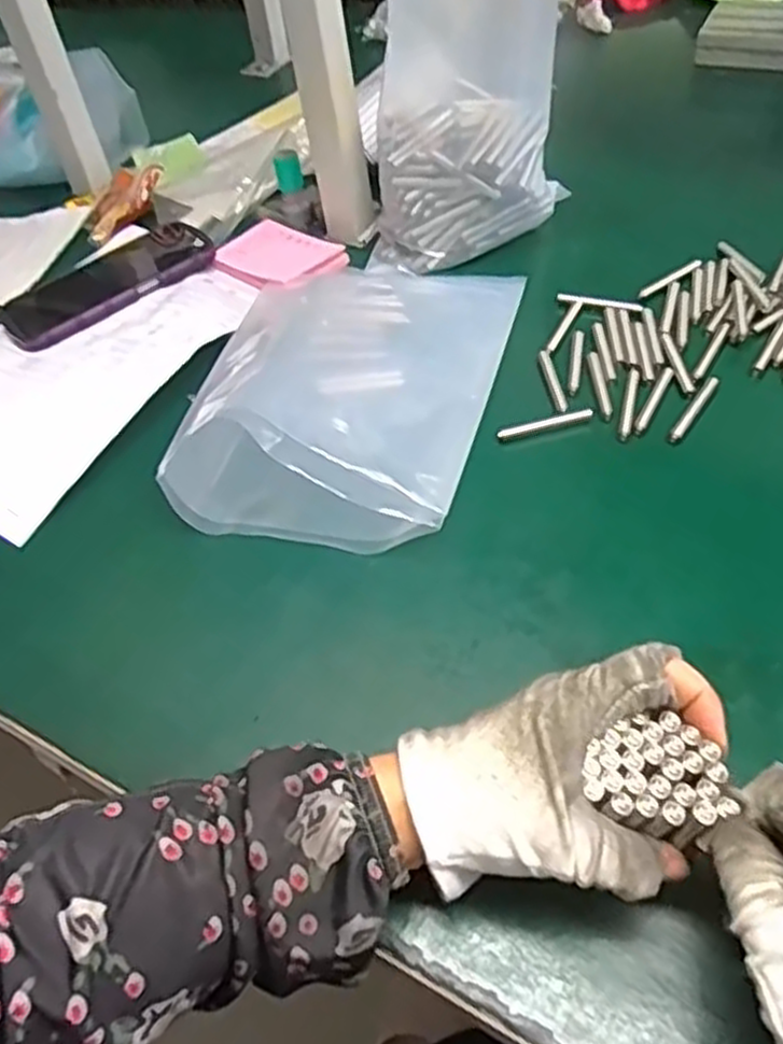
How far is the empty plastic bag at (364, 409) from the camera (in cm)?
52.1
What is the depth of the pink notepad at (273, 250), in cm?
65.2
